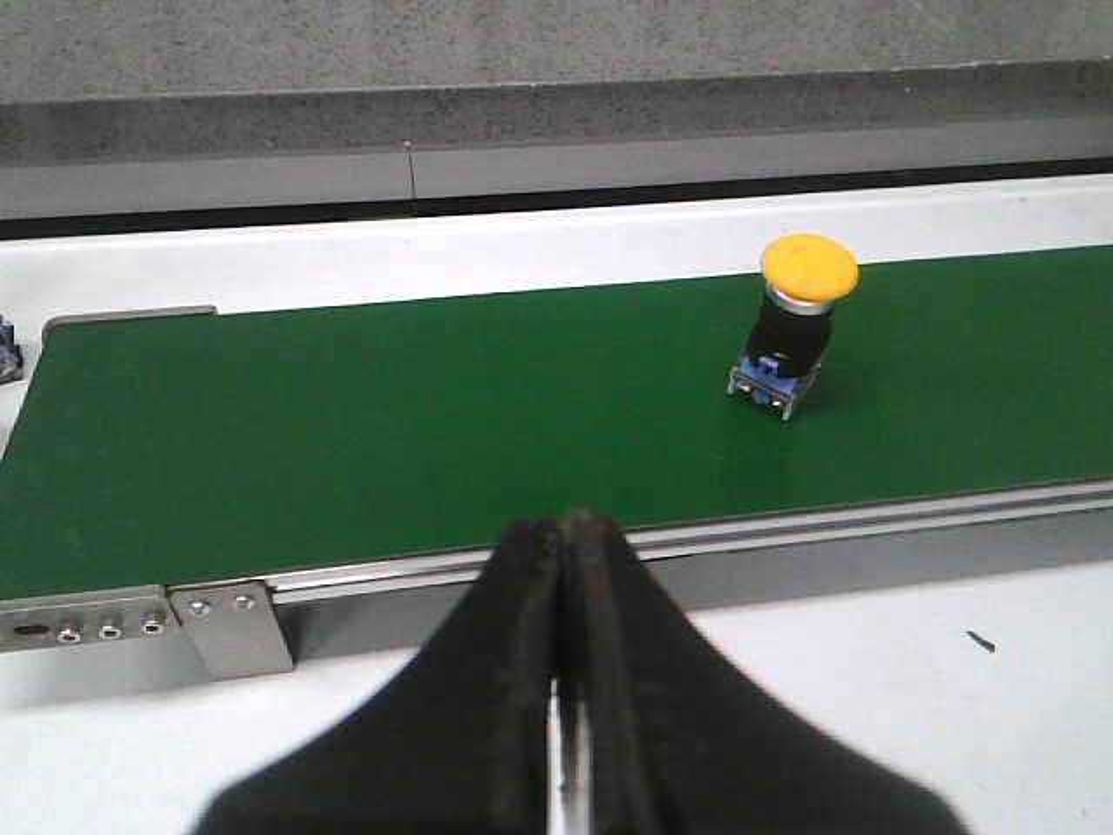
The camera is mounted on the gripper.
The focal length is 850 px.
(1) the yellow button, width
Answer in centimetres. Number only.
Solution: 4
(2) Say the depth of the yellow button. Answer in centimetres. Number only.
Solution: 33
